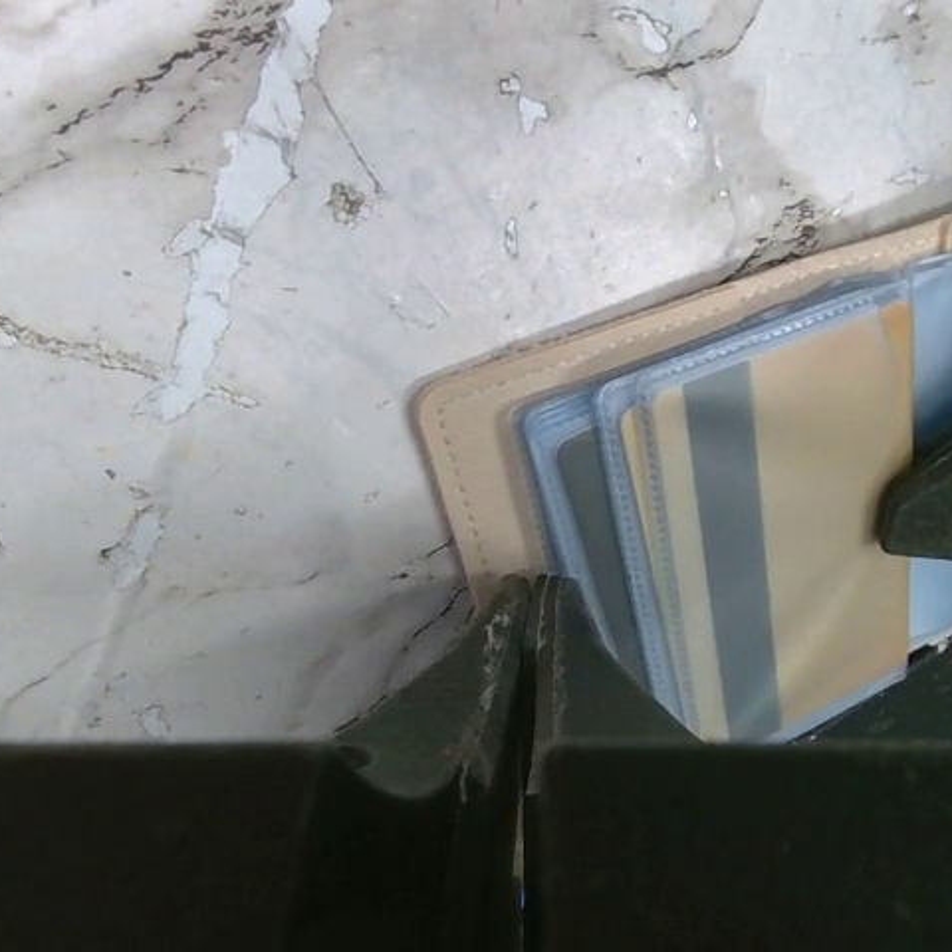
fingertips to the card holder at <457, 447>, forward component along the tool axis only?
0.013 meters
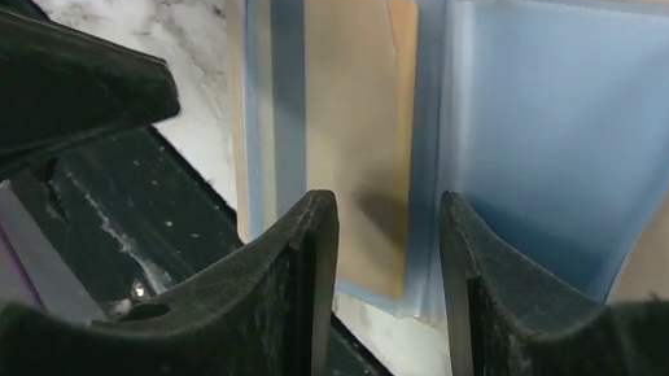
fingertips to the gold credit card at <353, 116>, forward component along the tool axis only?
0.024 meters
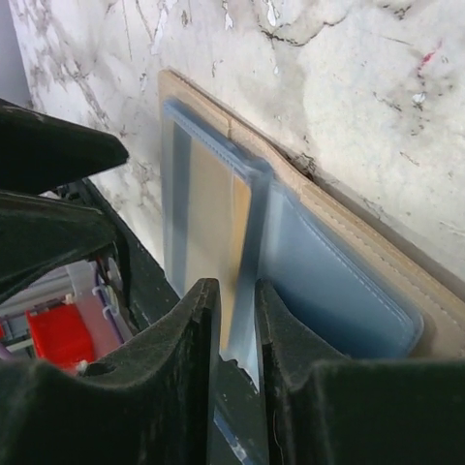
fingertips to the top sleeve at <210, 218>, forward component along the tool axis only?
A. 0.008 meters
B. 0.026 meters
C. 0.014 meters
B
